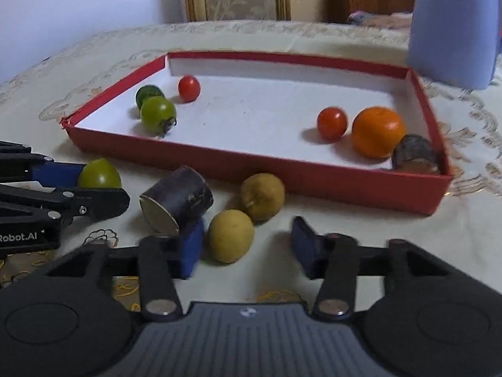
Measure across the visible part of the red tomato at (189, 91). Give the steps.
True span: about 2.9 cm
Opposite edges: (189, 75), (189, 102)
Span in pixels = 102 - 75 = 27 px
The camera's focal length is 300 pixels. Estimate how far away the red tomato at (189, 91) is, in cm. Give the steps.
Distance = focal length * true span / span in pixels = 300 * 2.9 / 27 = 32.2 cm
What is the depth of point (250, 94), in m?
0.32
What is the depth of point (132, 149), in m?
0.22
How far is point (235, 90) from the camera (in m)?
0.34
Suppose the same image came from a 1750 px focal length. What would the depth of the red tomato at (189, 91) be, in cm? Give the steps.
Distance = focal length * true span / span in pixels = 1750 * 2.9 / 27 = 188.0 cm
